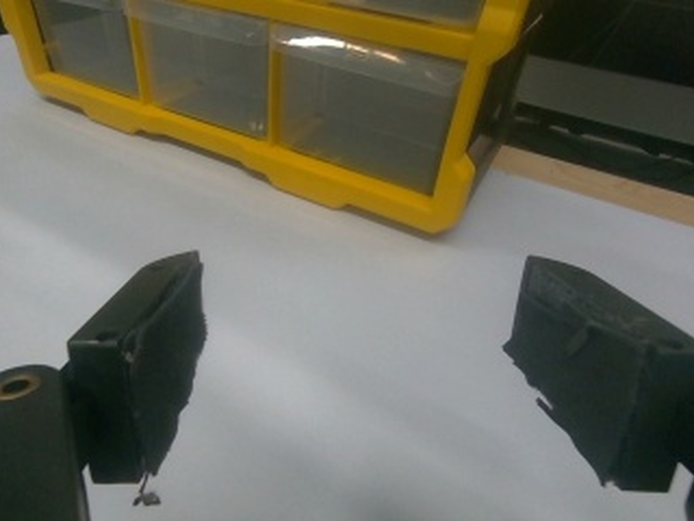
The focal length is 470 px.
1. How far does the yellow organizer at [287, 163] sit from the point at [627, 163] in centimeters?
177.5 cm.
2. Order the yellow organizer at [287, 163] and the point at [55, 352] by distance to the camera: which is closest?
The point at [55, 352].
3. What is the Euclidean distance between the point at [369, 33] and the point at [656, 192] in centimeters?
31.4 cm.
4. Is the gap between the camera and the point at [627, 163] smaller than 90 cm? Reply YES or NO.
NO.
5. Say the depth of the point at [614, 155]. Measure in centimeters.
177.9 cm.
